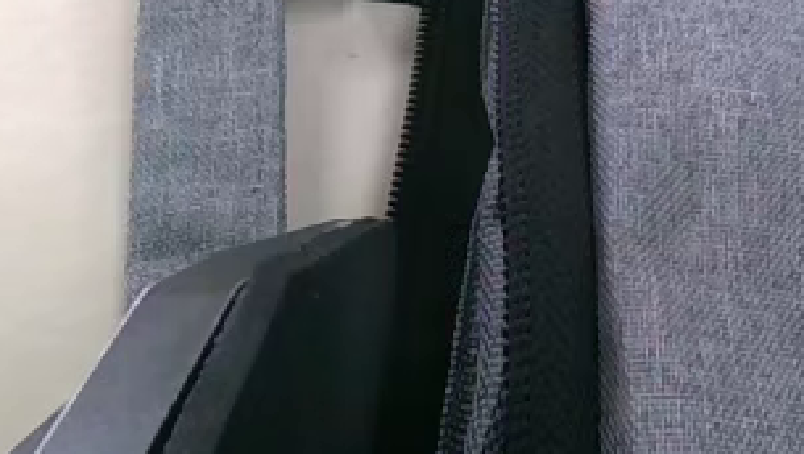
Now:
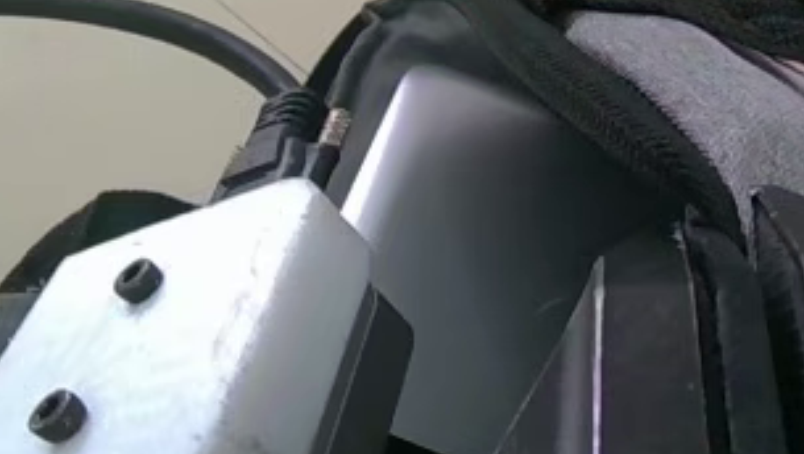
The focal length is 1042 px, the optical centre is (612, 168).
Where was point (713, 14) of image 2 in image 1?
on the gripper
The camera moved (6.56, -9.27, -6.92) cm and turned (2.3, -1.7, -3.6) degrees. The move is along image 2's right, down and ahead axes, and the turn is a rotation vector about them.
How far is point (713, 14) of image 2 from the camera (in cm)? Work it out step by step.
In image 1: it moves with the camera, so can't triangulate
Depth ≈ 13.7 cm
